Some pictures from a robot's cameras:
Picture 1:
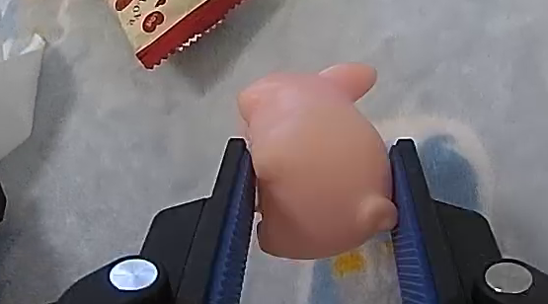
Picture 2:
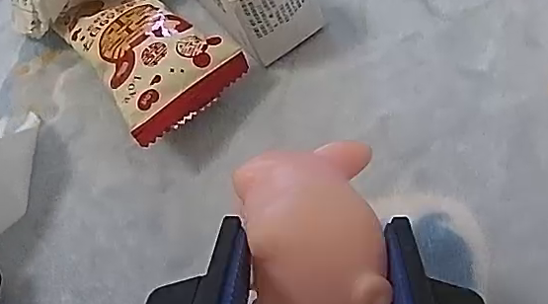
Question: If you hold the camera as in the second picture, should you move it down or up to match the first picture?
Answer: down

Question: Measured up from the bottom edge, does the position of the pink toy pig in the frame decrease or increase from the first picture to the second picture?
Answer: decrease

